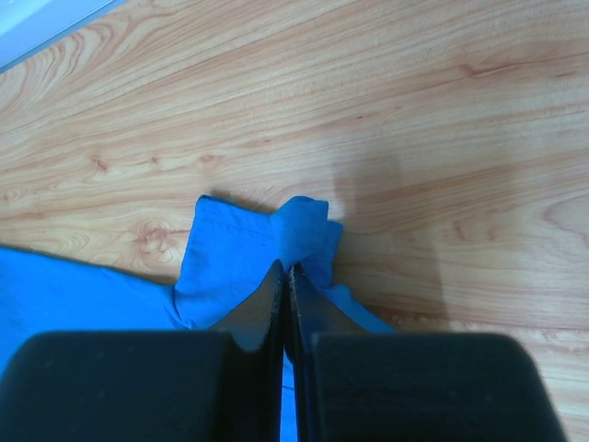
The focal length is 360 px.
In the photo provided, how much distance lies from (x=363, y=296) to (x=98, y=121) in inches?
8.43

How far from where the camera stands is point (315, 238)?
0.485ft

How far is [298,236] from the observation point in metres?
0.14

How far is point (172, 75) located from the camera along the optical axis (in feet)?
0.69

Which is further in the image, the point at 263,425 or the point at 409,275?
the point at 409,275

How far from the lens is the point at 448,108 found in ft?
0.48

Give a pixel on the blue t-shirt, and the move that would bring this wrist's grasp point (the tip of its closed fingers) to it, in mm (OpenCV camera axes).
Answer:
(230, 253), offset (-35, 0, 63)

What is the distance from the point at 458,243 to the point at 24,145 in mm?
337

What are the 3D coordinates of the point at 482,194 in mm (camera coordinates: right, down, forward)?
(81, -10, 149)

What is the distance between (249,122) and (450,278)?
128 millimetres

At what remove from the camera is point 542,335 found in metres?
0.15

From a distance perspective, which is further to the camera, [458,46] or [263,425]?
[458,46]

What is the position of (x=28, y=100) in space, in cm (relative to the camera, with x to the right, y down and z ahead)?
(-20.8, -9.4, 27.9)

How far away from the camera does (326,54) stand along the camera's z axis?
166mm

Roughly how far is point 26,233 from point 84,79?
0.17 metres

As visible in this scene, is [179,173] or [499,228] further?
[179,173]

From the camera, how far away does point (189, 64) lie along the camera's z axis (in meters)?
0.20

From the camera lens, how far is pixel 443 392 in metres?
0.03
